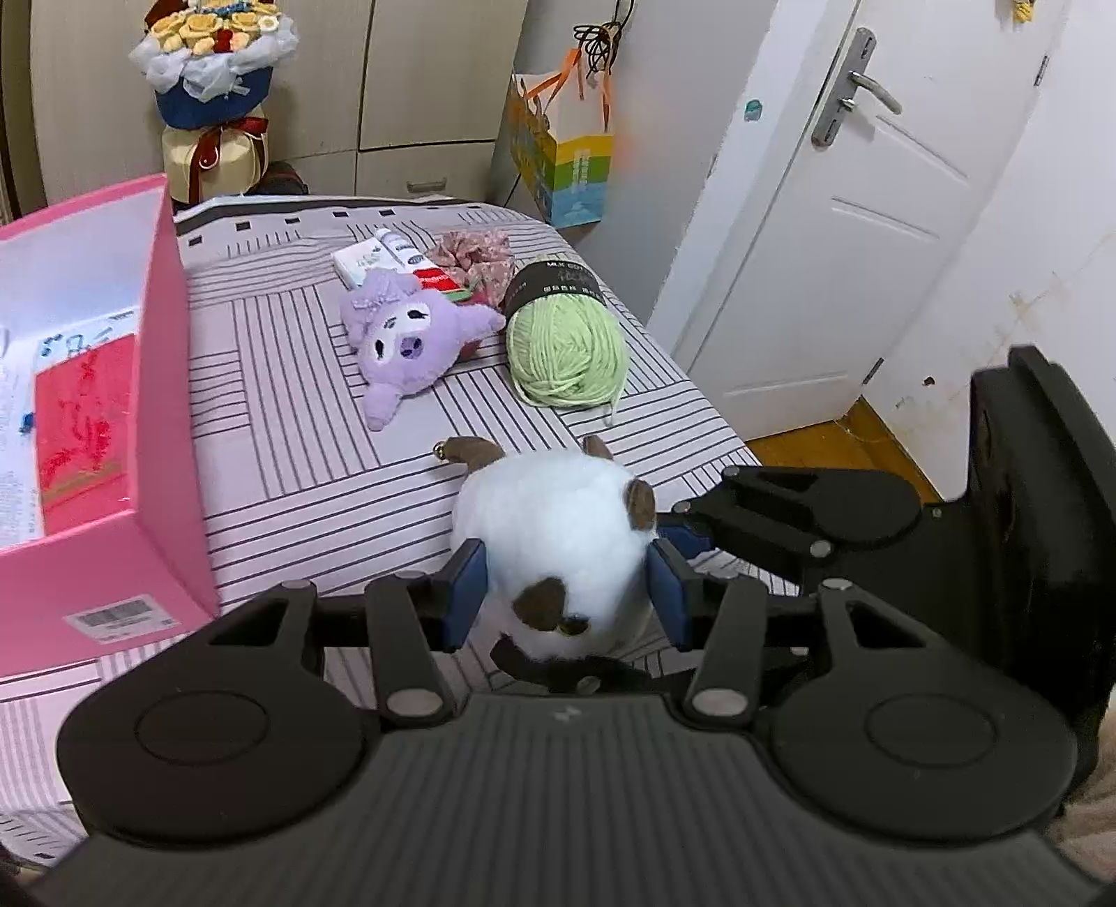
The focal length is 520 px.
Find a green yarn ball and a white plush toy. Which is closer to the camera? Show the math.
Green yarn ball: pixel (567, 351), depth ≈ 33.1 cm
White plush toy: pixel (563, 524), depth ≈ 15.2 cm
Depths: 15.2 < 33.1
Closer: white plush toy
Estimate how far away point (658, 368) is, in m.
0.437
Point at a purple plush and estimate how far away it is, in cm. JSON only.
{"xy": [416, 335], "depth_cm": 31.8}
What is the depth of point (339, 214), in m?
0.487
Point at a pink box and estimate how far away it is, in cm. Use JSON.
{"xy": [145, 555], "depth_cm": 14.1}
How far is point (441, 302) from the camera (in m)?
0.327
